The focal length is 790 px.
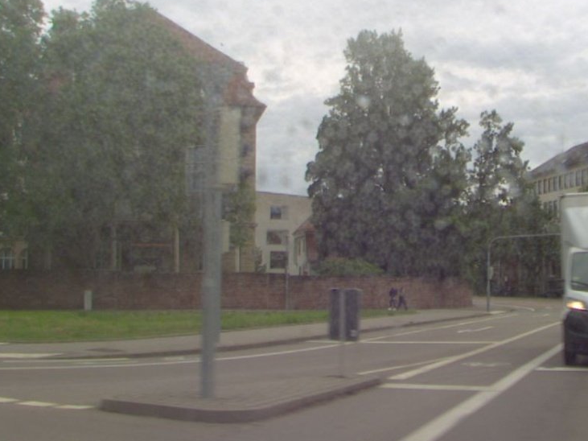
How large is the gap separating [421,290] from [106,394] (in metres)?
49.0

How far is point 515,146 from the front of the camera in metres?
63.4

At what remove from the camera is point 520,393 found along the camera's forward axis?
10044mm

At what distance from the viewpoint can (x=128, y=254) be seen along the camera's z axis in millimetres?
62069

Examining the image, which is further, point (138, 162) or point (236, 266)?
point (236, 266)

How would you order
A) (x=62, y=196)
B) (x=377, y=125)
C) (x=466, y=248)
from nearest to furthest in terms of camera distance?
(x=62, y=196) < (x=466, y=248) < (x=377, y=125)

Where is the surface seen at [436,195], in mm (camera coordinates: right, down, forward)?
(11012, -1827, 60024)

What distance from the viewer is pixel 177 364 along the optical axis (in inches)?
612

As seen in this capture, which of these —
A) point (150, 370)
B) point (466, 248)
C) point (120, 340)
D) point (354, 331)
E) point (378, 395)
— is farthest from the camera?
point (466, 248)

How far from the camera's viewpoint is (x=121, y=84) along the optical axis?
46.1 meters

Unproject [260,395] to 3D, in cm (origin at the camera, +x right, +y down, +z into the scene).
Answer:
(-37, 195, 918)

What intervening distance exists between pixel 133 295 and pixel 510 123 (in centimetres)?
3255

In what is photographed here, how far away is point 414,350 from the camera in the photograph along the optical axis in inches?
738

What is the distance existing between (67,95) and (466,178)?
30714mm

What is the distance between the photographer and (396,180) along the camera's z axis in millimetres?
66175

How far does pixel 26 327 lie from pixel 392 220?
1580 inches

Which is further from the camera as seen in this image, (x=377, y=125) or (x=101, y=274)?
(x=377, y=125)

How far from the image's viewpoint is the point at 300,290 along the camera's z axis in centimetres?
5176

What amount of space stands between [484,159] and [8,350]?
51.6 metres

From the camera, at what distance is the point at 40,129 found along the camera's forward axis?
5050cm

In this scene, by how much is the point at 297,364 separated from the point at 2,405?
276 inches

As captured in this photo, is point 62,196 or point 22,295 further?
point 22,295

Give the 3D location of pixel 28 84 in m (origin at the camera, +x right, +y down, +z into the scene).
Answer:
(-14.15, -7.02, 44.45)
